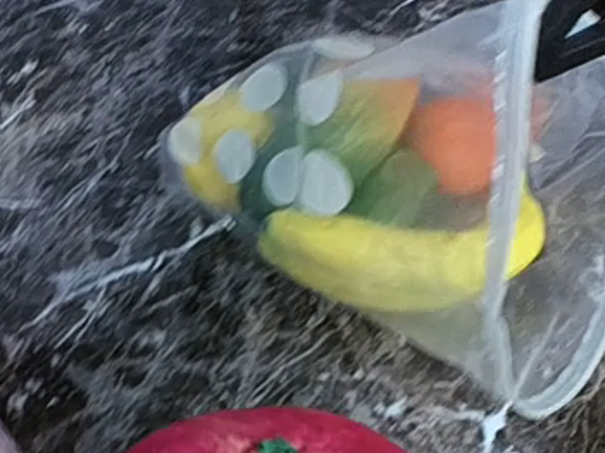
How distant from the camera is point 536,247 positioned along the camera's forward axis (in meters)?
0.307

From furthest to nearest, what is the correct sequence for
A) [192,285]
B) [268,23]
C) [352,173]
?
[268,23]
[192,285]
[352,173]

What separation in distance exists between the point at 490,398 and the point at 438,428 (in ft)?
0.138

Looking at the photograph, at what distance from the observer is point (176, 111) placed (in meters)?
0.415

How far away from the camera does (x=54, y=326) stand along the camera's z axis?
0.329 m

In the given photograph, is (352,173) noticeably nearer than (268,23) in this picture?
Yes

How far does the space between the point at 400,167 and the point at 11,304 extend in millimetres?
247

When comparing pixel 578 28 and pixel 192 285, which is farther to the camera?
pixel 192 285

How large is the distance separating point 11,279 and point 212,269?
129 mm

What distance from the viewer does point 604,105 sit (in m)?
0.251

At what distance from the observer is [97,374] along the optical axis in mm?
322

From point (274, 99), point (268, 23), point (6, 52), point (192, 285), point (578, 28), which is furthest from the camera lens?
point (268, 23)

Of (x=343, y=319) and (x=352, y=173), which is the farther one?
(x=343, y=319)

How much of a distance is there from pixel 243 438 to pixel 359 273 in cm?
17.8

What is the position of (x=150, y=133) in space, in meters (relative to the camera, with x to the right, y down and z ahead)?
(-0.105, -0.066, 0.402)

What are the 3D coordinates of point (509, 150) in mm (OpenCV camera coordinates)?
(67, -25, 183)

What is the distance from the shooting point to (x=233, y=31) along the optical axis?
1.505 feet

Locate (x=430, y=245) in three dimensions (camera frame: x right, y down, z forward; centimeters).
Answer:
(5.0, 0.7, 22.9)

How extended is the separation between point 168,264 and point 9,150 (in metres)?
0.146

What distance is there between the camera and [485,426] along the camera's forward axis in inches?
13.61

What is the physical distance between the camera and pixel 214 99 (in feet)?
1.117

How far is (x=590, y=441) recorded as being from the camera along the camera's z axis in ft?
1.153

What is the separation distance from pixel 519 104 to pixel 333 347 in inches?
8.41
